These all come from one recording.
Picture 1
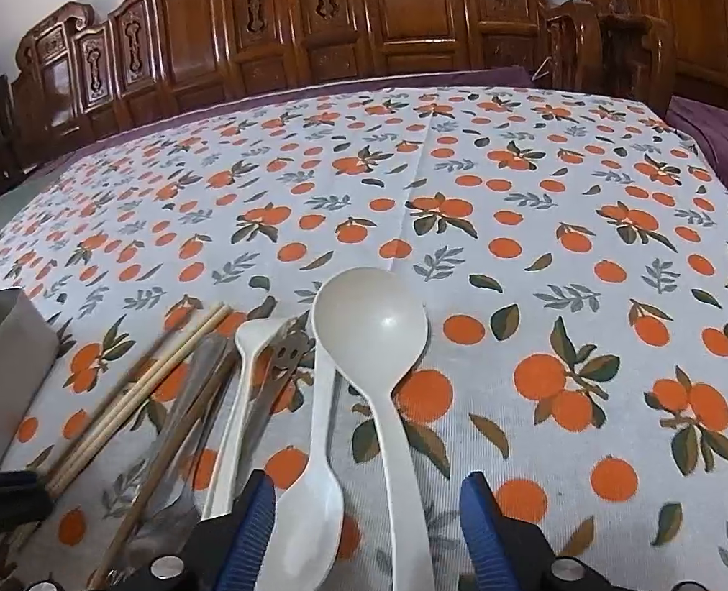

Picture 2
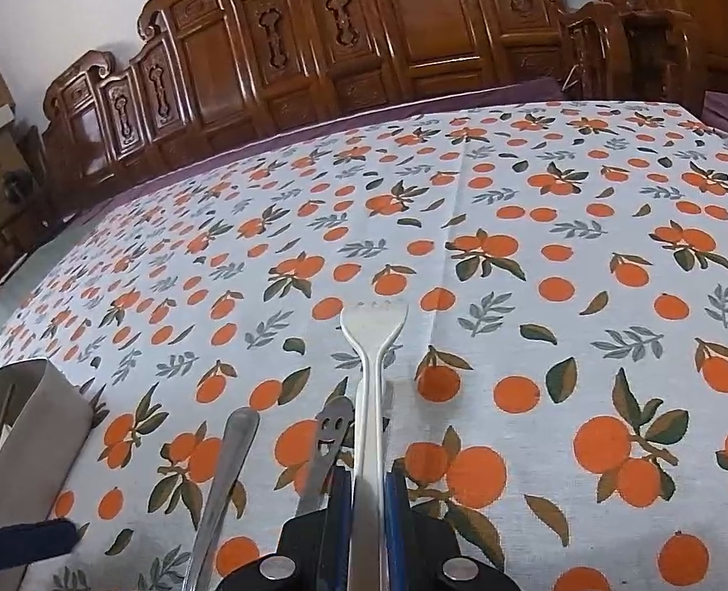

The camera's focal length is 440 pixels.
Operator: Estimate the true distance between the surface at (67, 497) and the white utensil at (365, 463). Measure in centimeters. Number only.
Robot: 22.5
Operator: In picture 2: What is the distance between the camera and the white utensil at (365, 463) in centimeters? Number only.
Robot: 12.2
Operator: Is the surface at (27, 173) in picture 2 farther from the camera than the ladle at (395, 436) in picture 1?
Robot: Yes.
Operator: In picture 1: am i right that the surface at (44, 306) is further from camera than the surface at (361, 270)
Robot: Yes.
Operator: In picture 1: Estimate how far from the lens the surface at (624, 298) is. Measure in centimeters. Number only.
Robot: 22.0
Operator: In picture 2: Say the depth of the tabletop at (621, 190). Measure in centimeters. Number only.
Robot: 30.1
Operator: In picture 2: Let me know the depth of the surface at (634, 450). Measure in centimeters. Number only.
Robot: 14.5
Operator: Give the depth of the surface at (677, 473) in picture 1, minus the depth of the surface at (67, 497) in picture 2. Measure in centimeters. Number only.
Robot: -7.5
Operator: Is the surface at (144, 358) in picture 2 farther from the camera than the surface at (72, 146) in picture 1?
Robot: No.
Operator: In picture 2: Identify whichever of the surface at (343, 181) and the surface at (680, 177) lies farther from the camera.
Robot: surface at (343, 181)
